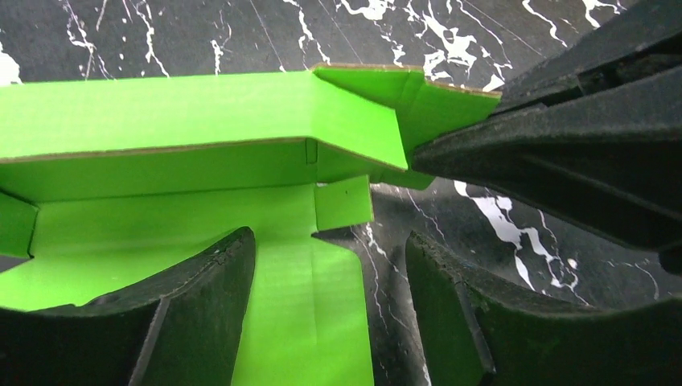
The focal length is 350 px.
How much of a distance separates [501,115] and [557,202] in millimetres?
40

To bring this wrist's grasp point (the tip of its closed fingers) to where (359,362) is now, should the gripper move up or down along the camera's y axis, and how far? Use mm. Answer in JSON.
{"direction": "down", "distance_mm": 51}

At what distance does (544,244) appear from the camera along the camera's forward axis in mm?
170

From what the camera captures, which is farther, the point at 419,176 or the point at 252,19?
the point at 252,19

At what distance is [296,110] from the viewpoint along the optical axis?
81 mm

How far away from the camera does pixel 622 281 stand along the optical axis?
16.8 centimetres

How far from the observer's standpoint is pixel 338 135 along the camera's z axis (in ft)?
0.27

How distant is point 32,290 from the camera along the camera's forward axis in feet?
0.46

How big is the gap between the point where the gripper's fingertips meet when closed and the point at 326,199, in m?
0.02

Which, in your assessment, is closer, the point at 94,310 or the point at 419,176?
the point at 94,310

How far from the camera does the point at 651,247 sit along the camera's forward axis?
107mm

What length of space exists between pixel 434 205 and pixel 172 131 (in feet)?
0.41

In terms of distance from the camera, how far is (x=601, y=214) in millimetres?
111

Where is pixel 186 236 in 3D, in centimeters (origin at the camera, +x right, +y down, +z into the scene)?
(-6.5, 1.7, 15.3)

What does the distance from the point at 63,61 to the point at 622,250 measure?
295 millimetres

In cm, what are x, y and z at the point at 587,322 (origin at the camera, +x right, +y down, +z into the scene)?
(3.1, 1.6, 4.3)

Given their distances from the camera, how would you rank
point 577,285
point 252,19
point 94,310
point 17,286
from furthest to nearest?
point 252,19
point 577,285
point 17,286
point 94,310

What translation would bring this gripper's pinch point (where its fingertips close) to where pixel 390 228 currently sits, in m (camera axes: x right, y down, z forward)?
(0.029, -0.002, 0.015)

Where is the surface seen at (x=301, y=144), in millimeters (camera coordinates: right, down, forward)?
(-11, -18, 119)

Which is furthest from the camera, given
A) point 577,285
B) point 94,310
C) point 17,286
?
point 577,285

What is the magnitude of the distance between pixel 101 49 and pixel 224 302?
152 millimetres

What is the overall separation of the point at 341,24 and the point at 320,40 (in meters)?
0.02

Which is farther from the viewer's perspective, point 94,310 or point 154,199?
point 154,199

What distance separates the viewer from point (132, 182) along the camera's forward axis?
0.14 m

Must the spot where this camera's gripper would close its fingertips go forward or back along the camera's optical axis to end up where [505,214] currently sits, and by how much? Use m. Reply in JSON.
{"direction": "forward", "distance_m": 0.022}

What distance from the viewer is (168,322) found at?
70mm

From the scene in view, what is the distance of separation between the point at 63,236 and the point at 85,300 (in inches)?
1.17
